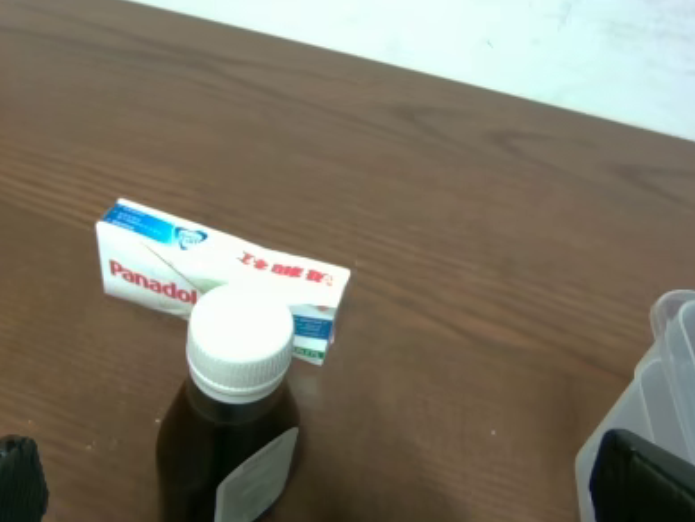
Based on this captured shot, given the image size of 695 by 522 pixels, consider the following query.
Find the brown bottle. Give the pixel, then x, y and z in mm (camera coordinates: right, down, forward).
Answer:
(229, 454), at (-37, 60, 178)

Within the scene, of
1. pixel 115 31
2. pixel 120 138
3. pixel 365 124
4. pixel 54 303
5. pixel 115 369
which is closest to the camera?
pixel 115 369

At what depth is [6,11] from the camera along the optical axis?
1.758 ft

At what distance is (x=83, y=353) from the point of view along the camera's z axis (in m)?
0.275

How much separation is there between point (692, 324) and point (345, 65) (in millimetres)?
430

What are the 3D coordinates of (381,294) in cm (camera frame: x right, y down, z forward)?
(1.9, 2.0, 34.7)

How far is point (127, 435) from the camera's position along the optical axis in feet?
0.817

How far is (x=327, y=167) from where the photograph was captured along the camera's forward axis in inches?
17.19

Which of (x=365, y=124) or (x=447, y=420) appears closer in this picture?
(x=447, y=420)

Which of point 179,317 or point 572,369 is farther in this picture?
point 572,369

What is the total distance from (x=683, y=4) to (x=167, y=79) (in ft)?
1.469

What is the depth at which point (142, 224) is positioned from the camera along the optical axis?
10.70 inches

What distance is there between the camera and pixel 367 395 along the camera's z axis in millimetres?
290

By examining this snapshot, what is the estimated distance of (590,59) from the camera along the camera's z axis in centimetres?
55.5

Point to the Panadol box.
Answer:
[220, 272]

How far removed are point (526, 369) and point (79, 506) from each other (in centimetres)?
23.1

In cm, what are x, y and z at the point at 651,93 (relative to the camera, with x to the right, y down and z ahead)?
(28.5, -15.8, 56.5)

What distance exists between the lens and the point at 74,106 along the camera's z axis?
17.08 inches

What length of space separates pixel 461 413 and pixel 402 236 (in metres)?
0.135
